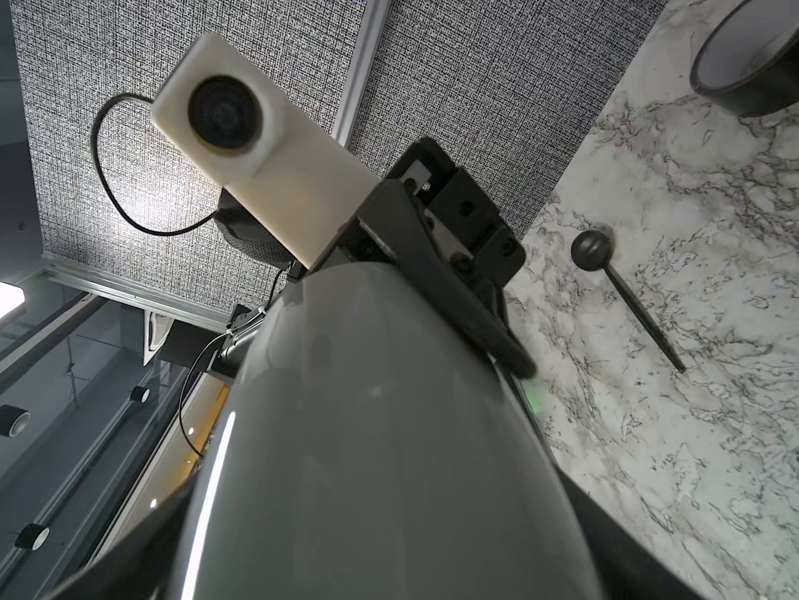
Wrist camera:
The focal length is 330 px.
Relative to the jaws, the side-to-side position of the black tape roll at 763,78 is 33.6cm to the right.
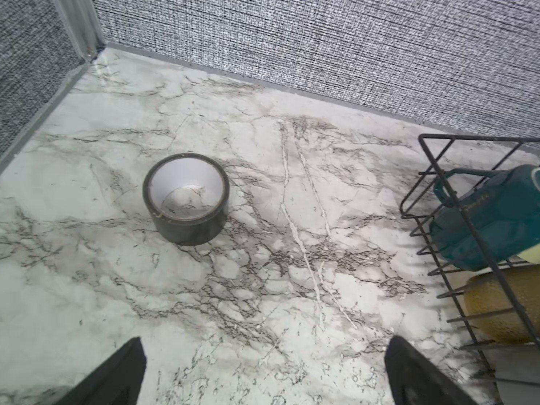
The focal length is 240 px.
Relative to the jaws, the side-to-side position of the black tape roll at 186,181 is 9.8cm to the left.
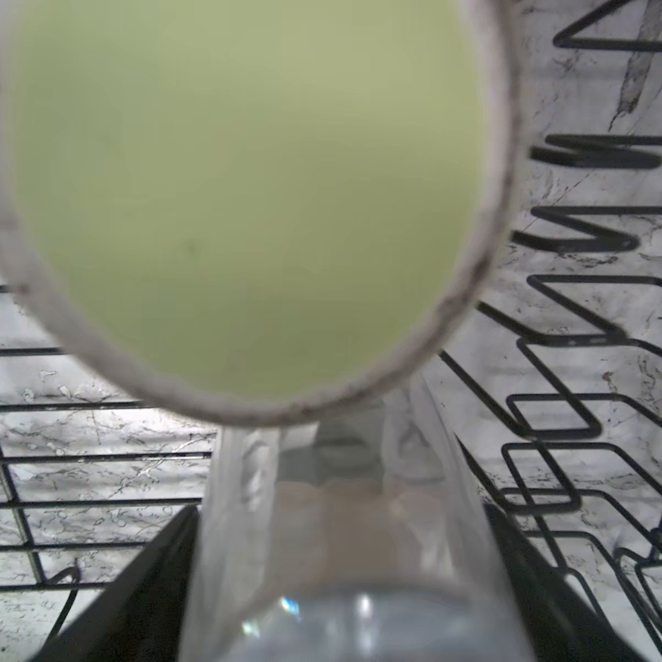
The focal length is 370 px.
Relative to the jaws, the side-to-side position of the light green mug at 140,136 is 1.8cm to the left.
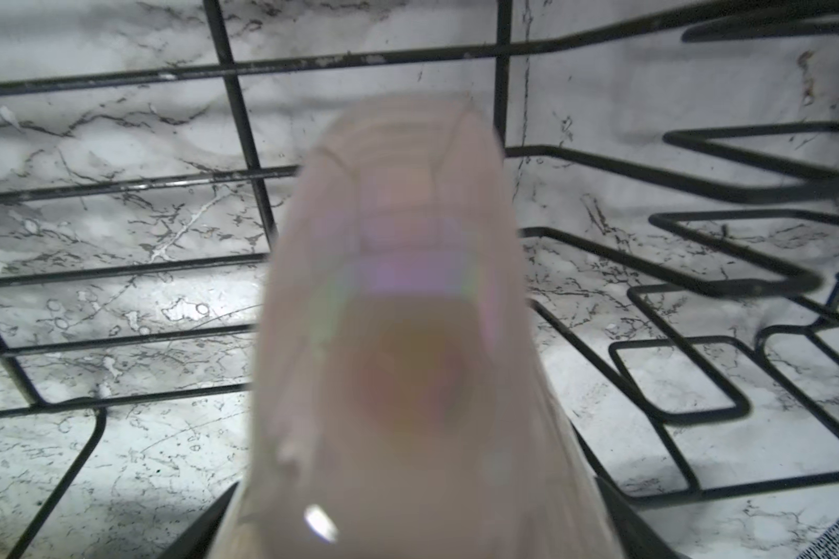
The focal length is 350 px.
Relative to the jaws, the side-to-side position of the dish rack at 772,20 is 12.7cm to the right.
